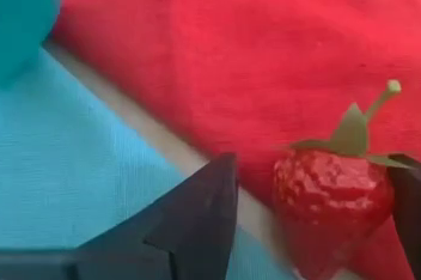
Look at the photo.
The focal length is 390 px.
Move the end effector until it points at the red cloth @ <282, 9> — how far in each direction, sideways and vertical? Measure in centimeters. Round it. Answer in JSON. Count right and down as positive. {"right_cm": -1, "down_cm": -4}
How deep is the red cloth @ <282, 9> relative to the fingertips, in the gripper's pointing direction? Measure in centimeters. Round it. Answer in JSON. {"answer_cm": 5}
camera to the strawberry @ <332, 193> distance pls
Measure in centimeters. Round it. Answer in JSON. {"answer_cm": 9}
